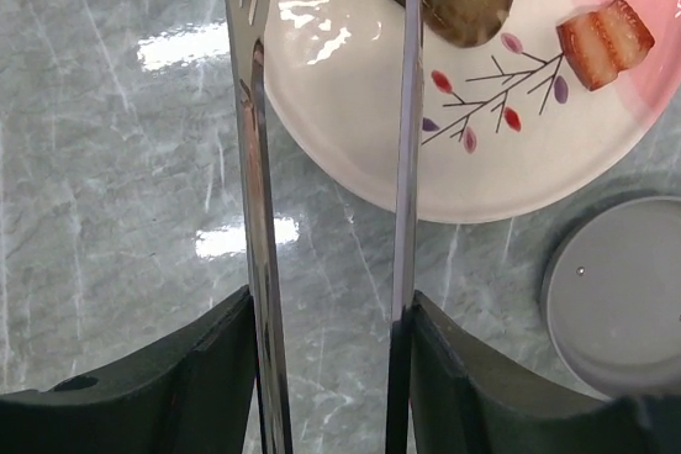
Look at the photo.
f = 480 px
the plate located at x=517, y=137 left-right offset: Right 8.6 centimetres
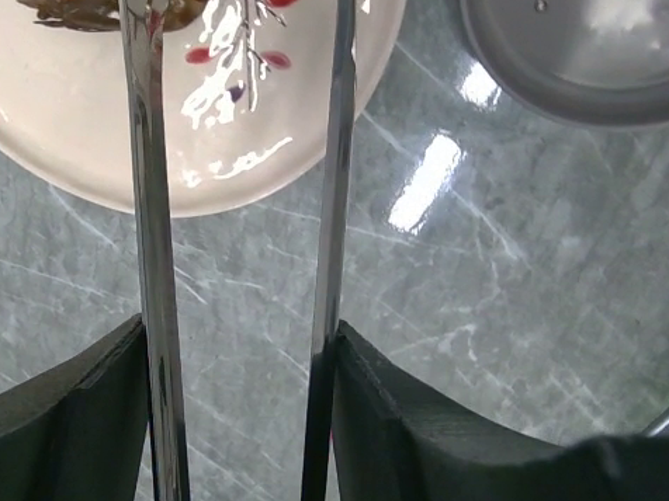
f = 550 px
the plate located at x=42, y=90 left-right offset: Left 9.5 centimetres
